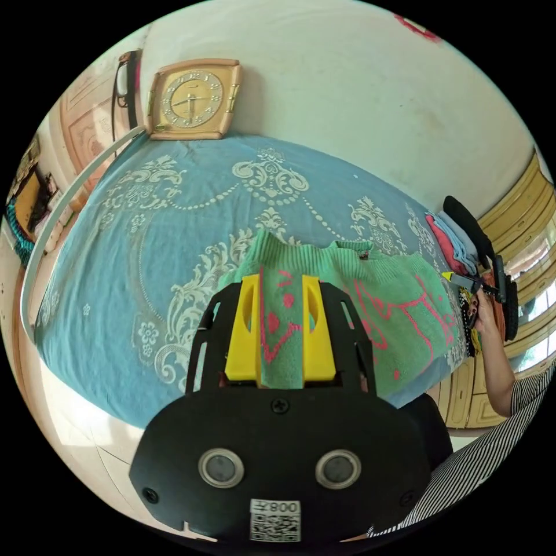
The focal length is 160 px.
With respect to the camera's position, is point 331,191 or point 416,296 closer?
point 416,296

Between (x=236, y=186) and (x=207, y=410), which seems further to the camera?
(x=236, y=186)

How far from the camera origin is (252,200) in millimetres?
414

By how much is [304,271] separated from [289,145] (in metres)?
0.677

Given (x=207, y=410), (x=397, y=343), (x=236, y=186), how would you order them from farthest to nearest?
1. (x=236, y=186)
2. (x=397, y=343)
3. (x=207, y=410)

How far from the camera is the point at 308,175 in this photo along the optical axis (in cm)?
52.9

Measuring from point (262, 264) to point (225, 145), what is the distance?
59.5 centimetres

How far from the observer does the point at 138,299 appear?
24.8cm

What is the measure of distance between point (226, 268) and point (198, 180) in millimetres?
316

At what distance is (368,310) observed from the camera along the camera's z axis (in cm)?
31.4

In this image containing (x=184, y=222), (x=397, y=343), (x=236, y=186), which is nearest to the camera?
(x=397, y=343)

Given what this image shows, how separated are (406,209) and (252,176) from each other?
2.769ft

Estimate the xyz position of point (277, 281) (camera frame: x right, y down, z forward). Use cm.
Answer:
(-0.3, -0.1, 29.2)

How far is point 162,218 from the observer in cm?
32.6

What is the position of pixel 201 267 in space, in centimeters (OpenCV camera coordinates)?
(-16.0, -3.1, 30.9)

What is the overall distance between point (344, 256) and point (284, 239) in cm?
15.2

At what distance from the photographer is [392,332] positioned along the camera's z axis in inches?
11.14

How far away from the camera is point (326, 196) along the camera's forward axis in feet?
1.662

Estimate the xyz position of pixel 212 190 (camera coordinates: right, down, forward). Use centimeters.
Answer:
(-19.0, -26.1, 39.5)

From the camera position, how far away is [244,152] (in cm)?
50.1

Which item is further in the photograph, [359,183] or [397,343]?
[359,183]

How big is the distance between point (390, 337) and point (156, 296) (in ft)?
1.545

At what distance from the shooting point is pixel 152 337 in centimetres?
23.2
